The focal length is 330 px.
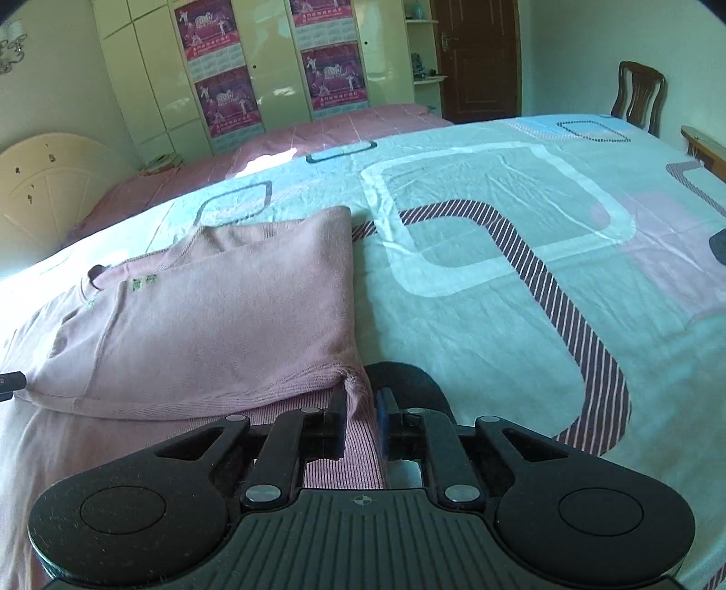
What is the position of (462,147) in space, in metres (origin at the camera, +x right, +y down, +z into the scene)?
(0.135, -0.223, 0.403)

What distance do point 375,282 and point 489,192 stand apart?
0.542ft

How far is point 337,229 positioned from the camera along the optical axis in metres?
0.281

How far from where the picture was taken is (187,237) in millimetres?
335

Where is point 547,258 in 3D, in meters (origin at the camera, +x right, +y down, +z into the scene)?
(0.143, -0.043, 0.230)

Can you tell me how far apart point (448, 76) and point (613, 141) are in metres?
2.433

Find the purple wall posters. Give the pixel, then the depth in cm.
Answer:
(222,101), 186.7 cm

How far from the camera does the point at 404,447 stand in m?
0.092

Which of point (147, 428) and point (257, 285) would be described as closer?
point (147, 428)

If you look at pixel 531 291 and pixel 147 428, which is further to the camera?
pixel 531 291

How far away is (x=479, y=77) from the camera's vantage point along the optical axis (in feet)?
7.800

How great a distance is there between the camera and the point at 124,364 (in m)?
0.221

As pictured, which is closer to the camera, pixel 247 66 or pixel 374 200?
pixel 374 200

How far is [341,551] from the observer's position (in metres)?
0.043

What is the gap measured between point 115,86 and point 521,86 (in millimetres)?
3464

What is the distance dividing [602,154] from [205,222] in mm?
539

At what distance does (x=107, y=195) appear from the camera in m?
1.498

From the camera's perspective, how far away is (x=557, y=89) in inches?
82.00
